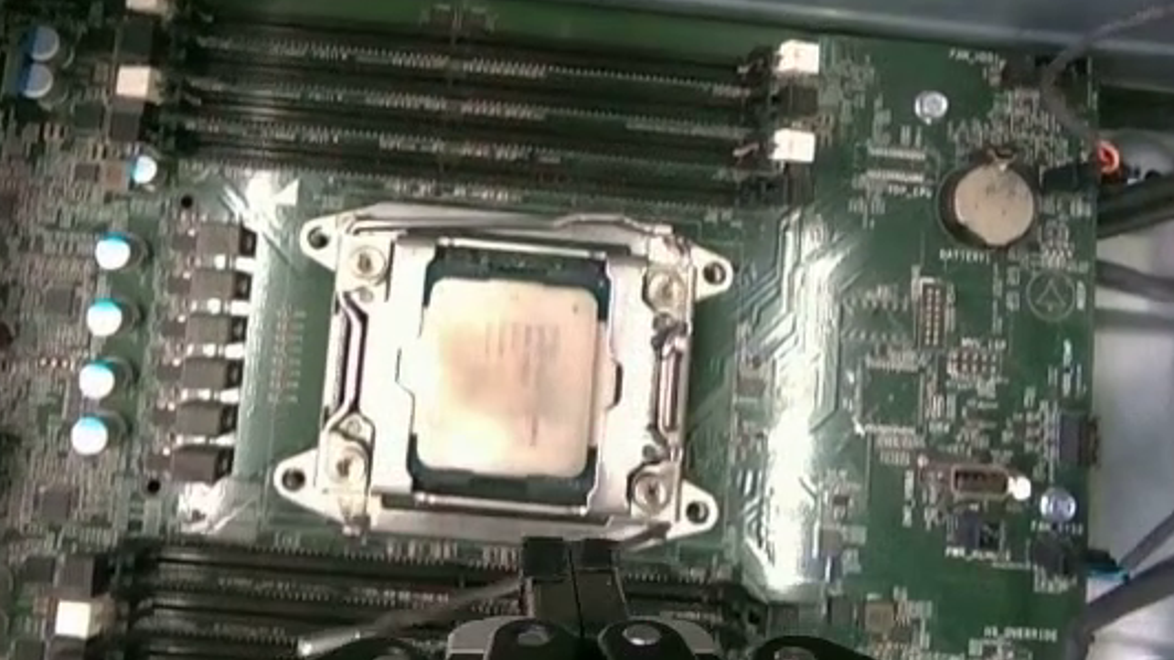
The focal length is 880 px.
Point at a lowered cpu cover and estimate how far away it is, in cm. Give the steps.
Position in the image: (634, 376)
Edges: (326, 363), (687, 387)
Apparent span = √((687 - 326)² + (387 - 363)²) = 362 px
Real span ≈ 8.3 cm
Depth = focal length · real span / apparent span = 880 · 8.3 / 362 = 20.2 cm
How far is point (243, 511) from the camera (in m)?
0.200
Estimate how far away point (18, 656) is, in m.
0.195
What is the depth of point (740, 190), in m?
0.209
